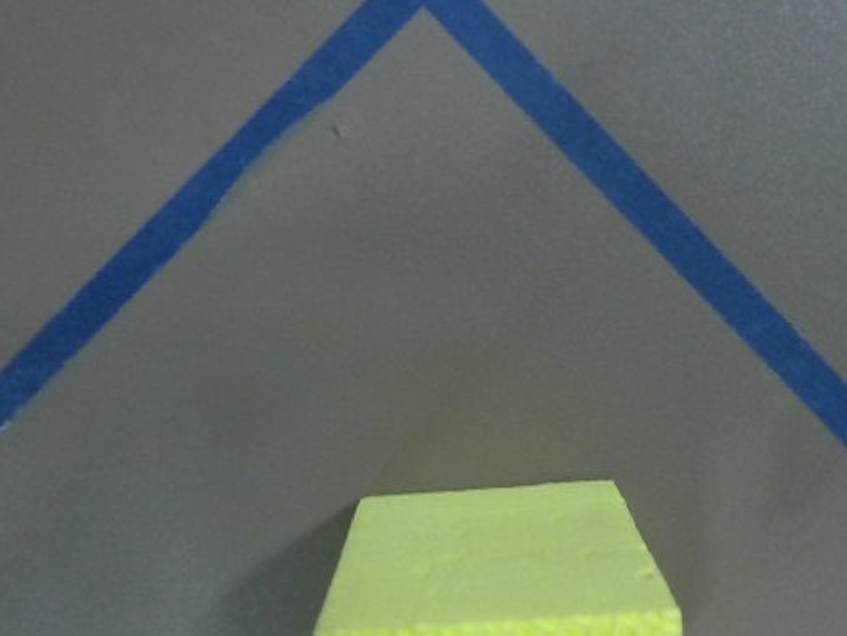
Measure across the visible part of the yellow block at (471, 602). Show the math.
Actual size ≈ 5.9 cm
Endpoints: (325, 602), (675, 602)
Apparent size = 675 - 325 = 350 px
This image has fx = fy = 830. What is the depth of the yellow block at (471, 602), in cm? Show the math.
Depth = focal length · actual size / apparent size = 830 · 5.9 / 350 = 14.0 cm
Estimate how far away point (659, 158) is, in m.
0.185
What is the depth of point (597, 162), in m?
0.185
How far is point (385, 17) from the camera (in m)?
0.183
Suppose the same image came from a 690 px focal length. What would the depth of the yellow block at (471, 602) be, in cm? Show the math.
Depth = focal length · actual size / apparent size = 690 · 5.9 / 350 = 11.6 cm
